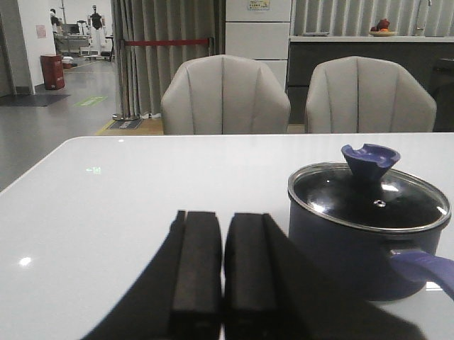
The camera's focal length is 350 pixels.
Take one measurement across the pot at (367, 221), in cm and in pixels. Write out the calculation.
Physical span ~ 16.8 cm
Edges: (368, 144), (372, 299)
Span in the image = sqrt((372 - 368)**2 + (299 - 144)**2) = 155 px
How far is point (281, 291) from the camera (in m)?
0.08
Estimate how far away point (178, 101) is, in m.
1.27
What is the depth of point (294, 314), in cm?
6.9
